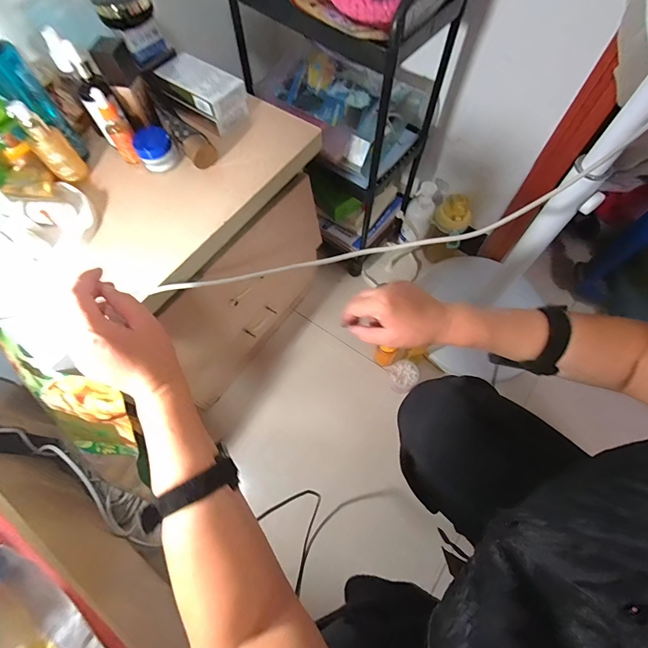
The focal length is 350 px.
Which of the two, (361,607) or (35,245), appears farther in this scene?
(361,607)

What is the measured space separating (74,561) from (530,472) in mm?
681

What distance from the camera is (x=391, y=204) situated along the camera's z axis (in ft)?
2.93

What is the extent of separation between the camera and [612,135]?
414mm

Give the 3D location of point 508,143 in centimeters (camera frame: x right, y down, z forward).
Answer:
(35.2, -34.4, 67.4)

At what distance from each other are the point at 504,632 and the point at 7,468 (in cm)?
74.3

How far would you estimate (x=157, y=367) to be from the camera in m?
0.33

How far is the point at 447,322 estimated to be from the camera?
0.41m

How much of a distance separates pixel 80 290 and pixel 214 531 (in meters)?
0.23

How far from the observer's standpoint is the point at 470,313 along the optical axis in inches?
16.18

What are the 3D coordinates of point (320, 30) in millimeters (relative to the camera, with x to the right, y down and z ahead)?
(-5, -397, 477)

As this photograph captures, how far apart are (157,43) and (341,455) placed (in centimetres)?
77.8

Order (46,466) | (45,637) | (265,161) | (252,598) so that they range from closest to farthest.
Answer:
1. (252,598)
2. (45,637)
3. (265,161)
4. (46,466)

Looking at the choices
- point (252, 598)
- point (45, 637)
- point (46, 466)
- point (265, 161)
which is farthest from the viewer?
point (46, 466)

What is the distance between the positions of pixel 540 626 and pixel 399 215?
0.71 meters

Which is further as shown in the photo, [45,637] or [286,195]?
[286,195]

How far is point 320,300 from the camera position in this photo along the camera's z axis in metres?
0.93

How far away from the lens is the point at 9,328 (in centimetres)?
44.5

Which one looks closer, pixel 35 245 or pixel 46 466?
pixel 35 245

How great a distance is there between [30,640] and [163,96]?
662 millimetres

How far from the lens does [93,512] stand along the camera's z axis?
2.132 ft

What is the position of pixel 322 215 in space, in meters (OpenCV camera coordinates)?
(-0.004, -0.269, 0.878)

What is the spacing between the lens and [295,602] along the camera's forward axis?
28.3cm
